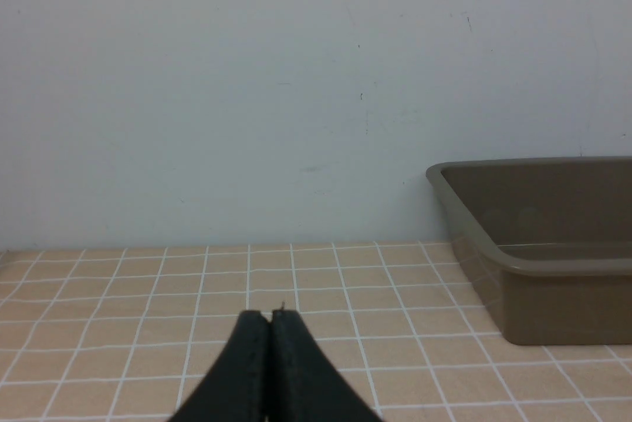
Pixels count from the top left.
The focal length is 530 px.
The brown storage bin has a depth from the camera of 562 mm.
